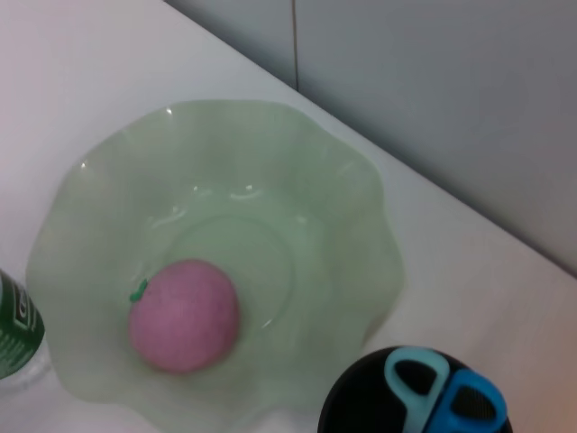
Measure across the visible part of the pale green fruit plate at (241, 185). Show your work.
Actual size ≈ 20.8 cm
Opposite edges: (40, 310), (385, 219)
Apparent size = √((385 − 40)² + (310 − 219)²) = 357 px
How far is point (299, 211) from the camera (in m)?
0.383
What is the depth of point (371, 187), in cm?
34.3
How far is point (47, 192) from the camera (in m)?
0.409
